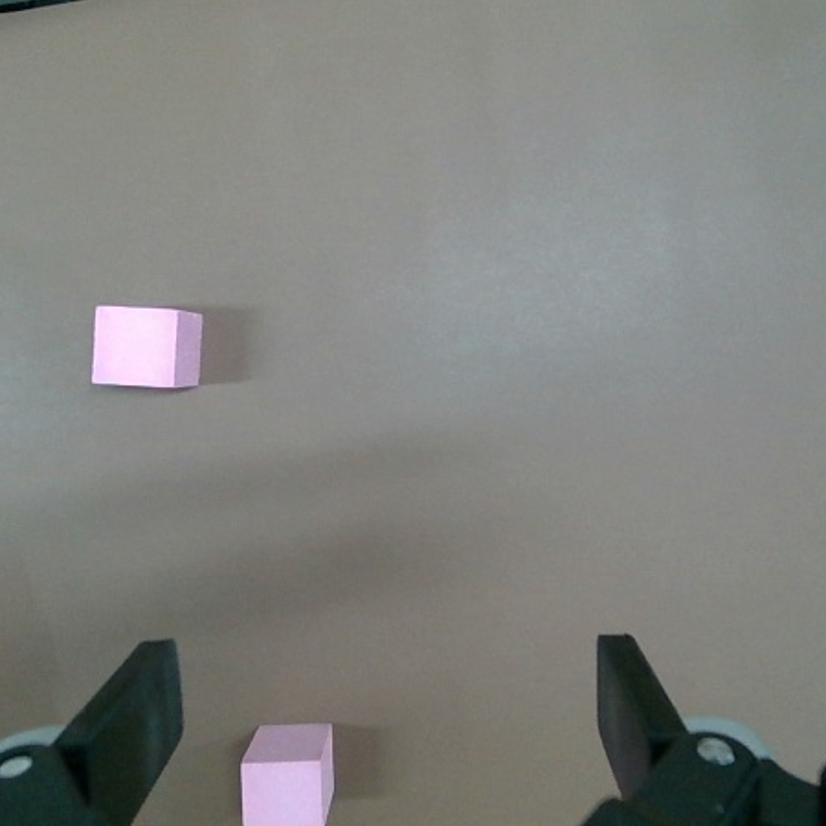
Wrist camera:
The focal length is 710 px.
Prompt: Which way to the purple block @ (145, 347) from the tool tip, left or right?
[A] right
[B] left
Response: [B]

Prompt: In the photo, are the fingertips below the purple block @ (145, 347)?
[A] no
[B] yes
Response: [B]

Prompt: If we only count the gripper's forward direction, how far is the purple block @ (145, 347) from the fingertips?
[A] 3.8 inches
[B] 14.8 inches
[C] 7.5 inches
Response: [B]

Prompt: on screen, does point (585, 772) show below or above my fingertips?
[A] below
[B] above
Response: [A]

